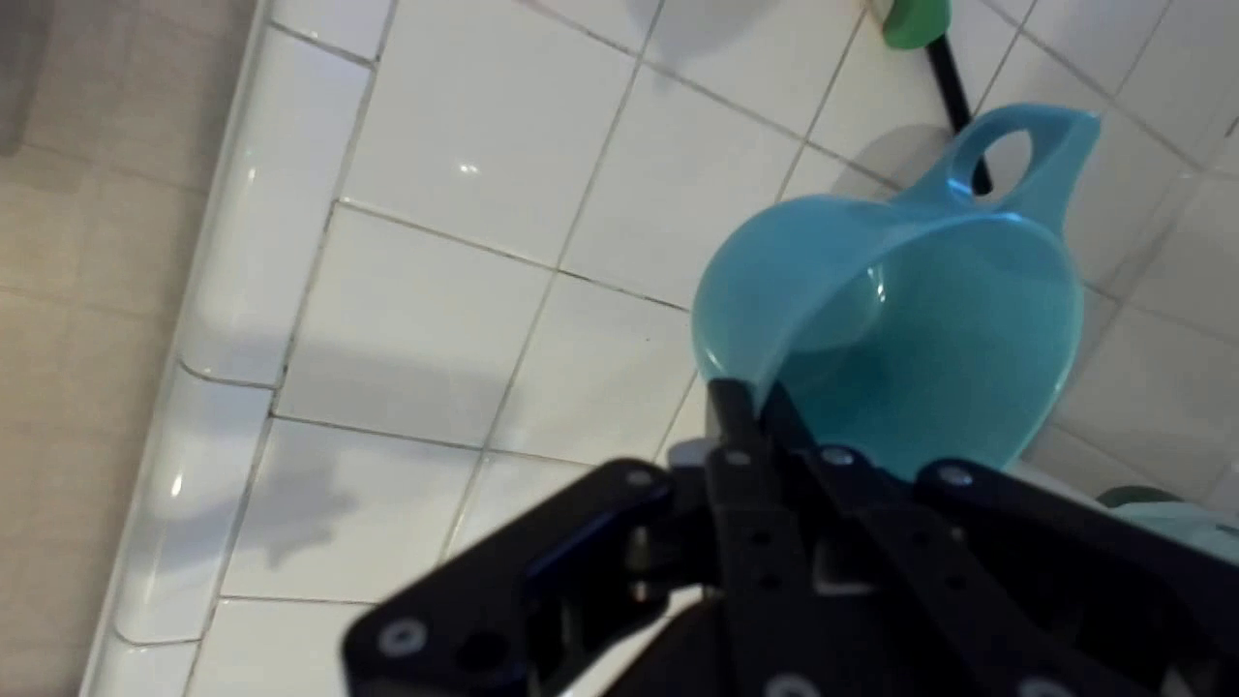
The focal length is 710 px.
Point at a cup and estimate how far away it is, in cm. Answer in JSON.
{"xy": [928, 349], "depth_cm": 22.0}
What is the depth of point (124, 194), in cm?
114.6
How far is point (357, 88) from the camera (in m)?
0.306
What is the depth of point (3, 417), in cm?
120.3
